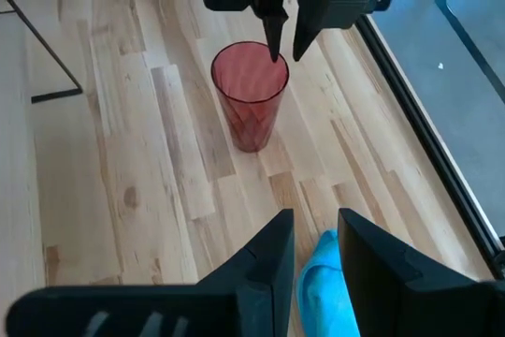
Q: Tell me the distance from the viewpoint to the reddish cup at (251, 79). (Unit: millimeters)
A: Approximately 406 millimeters.
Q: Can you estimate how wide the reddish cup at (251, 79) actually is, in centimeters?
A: Somewhere near 8.3 centimeters.
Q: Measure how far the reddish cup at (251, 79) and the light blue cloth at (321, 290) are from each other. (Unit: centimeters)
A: 28.6 centimeters or so.
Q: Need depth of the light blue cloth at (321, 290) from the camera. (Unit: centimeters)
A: Looks like 37.3 centimeters.
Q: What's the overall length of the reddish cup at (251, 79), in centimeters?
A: It comes to about 12.9 centimeters.
